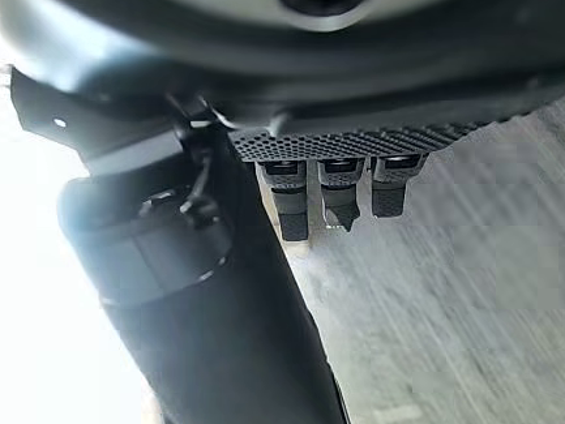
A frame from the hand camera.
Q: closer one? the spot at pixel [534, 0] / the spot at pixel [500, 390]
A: spot at pixel [534, 0]
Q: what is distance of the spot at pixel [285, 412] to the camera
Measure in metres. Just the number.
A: 0.074
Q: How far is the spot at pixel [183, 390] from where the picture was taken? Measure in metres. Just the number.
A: 0.069
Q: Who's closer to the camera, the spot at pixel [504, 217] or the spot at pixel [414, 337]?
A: spot at pixel [504, 217]
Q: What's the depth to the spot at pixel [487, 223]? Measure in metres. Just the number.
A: 0.811
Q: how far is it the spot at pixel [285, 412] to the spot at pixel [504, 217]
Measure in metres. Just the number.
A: 0.827
